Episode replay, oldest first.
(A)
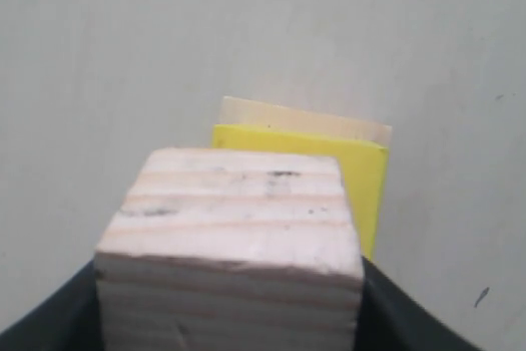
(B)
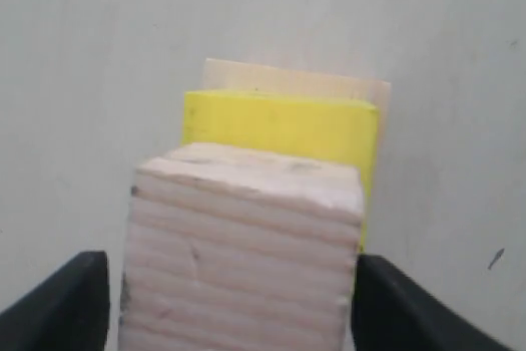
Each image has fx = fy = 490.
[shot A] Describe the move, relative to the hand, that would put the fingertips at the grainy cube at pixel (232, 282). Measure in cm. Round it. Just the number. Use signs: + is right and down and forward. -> 0, -2, -3
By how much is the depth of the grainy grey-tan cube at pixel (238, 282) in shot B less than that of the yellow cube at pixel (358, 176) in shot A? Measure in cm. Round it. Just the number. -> 6
